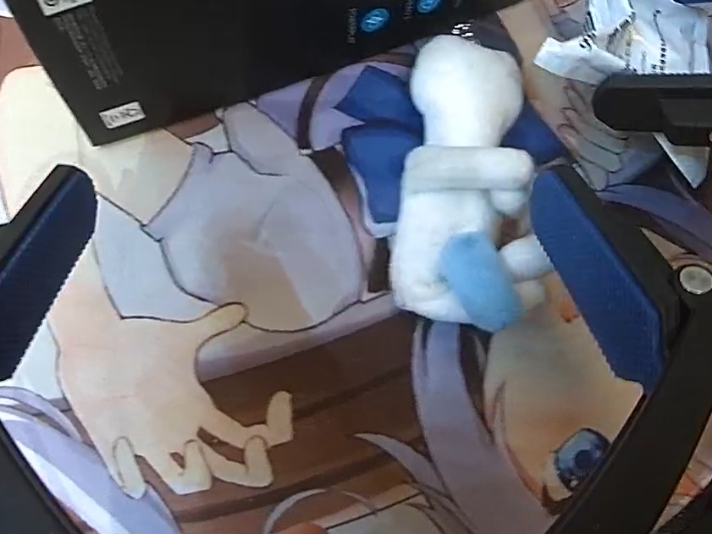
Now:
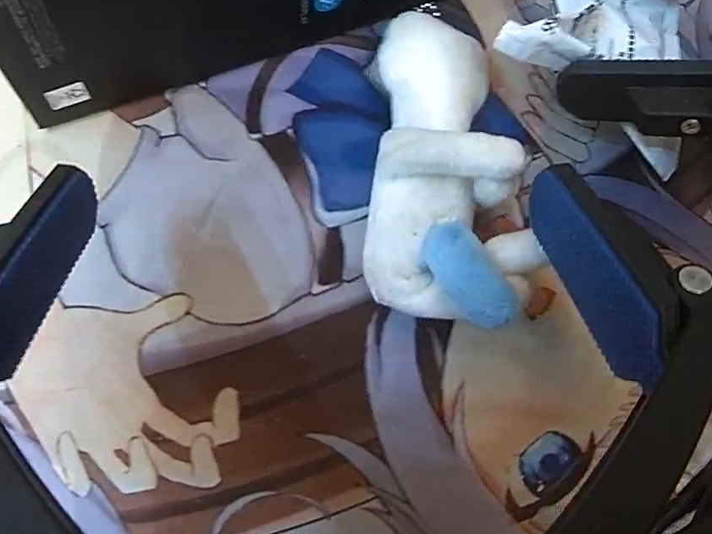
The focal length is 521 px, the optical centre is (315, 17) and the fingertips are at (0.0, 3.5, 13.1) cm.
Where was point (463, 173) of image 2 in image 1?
[480, 186]
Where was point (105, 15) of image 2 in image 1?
[162, 39]
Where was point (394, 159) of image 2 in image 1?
[415, 175]
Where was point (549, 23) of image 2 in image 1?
[587, 40]
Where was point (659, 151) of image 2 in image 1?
[688, 159]
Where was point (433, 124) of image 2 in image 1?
[458, 141]
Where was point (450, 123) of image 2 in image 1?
[477, 139]
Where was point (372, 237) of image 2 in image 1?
[398, 248]
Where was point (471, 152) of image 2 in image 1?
[488, 166]
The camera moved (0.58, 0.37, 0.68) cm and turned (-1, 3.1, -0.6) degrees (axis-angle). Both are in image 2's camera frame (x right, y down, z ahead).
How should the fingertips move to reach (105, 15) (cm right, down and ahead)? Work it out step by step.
In image 1: (162, 39)
Lens distortion: too large to triangulate
Depth by eye: about 12.9 cm
Right of the camera: about -5.5 cm
Down from the camera: about -0.1 cm
From the fingertips = (right, down, depth) - fingertips = (-5.5, -0.1, 12.9) - (0.0, 3.5, 13.1) = (-5.5, -3.6, -0.2) cm
Would closing now pinch that exact spot? no
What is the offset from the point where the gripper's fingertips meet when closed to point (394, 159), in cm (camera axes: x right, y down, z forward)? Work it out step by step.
In image 1: (415, 175)
Lens distortion: too large to triangulate
Depth by eye: about 12.0 cm
Right of the camera: about 1.9 cm
Down from the camera: about 3.4 cm
From the fingertips = (right, down, depth) - fingertips = (1.9, 3.4, 12.0) - (0.0, 3.5, 13.1) = (1.9, -0.1, -1.1) cm
Would closing now pinch that exact spot? yes
